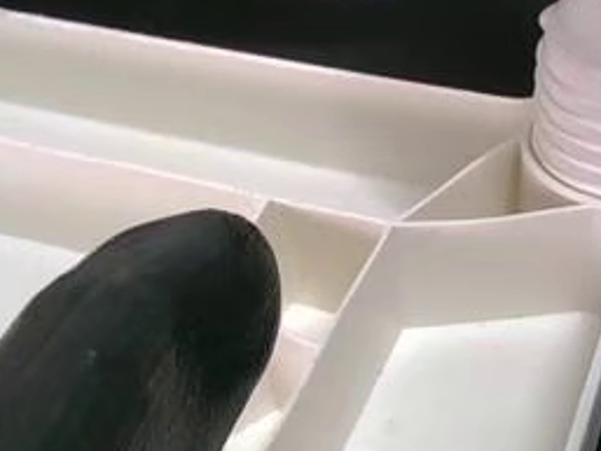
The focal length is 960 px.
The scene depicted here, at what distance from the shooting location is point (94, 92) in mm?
298

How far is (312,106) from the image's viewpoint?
26.6 cm

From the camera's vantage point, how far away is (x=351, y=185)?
10.61 inches

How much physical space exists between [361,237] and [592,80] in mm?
64

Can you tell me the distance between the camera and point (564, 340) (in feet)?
0.710

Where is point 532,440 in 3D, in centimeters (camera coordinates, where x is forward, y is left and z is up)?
(20.0, -4.9, -4.6)

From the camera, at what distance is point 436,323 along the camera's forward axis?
0.226 meters

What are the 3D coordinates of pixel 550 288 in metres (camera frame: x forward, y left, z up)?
(0.219, -0.058, -0.015)

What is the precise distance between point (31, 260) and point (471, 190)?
0.118 m

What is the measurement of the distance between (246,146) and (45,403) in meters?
0.218

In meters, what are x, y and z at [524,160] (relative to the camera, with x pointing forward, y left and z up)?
(0.229, -0.055, 0.016)

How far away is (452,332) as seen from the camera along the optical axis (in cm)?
22.4

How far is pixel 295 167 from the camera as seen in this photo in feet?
0.910

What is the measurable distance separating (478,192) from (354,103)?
0.047 meters

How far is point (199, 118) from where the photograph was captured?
285 millimetres

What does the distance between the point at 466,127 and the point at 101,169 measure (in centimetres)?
9.3

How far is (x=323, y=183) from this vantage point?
0.272 meters
